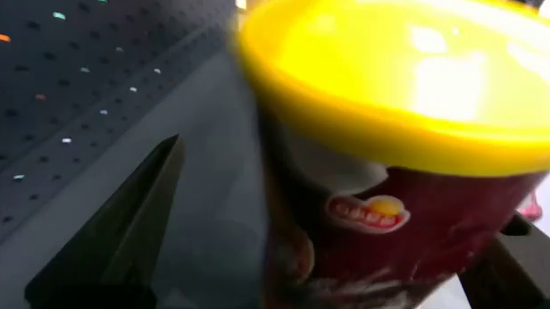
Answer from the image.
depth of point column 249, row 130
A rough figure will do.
Approx. 35 cm
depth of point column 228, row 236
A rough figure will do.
Approx. 24 cm
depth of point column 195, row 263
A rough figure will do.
Approx. 22 cm
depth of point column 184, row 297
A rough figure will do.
Approx. 20 cm
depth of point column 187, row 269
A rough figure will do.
Approx. 22 cm
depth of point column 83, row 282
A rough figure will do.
Approx. 6 cm
